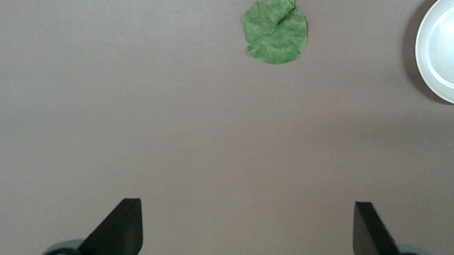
### What's the left-right and up-down distance between where the gripper is pointing and the wrinkled green lettuce at (275, 24)? No need to be exact. Don't use digits.
sixteen millimetres to the right, then one hundred twenty-one millimetres up

### After going 600 millimetres forward, am I still short of the wrinkled green lettuce at (275, 24)?
no

